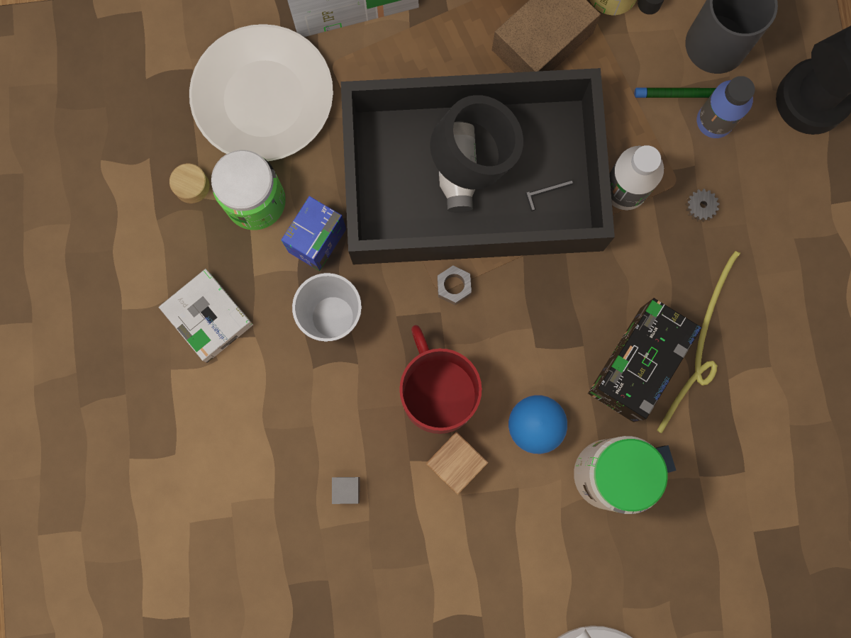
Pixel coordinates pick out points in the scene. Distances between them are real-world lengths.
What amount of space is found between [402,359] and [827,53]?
579 millimetres

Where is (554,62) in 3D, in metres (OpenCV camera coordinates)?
(0.156, -0.308, 1.235)

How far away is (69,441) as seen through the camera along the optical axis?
1198 mm

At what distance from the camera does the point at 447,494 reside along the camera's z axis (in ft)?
3.902

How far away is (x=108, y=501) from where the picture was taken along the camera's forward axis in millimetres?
1188

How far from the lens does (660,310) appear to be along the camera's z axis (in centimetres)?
114.6

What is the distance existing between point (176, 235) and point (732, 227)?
669mm

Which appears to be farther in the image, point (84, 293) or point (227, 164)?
point (84, 293)

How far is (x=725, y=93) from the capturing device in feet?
3.809

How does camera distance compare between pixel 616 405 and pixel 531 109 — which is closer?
pixel 616 405

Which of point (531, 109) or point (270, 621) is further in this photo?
point (531, 109)

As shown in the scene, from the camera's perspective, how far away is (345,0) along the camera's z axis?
1.205 metres

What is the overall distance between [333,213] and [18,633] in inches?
23.50

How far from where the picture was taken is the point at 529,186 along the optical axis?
1238 mm

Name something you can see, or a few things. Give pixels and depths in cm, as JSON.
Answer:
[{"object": "box", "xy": [206, 315], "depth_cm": 119.2}, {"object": "nut", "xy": [457, 274], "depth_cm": 120.6}]

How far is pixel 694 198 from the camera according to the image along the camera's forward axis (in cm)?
122.8

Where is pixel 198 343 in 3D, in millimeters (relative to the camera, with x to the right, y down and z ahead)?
(-263, 28, 1188)

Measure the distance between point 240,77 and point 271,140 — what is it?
0.297 feet
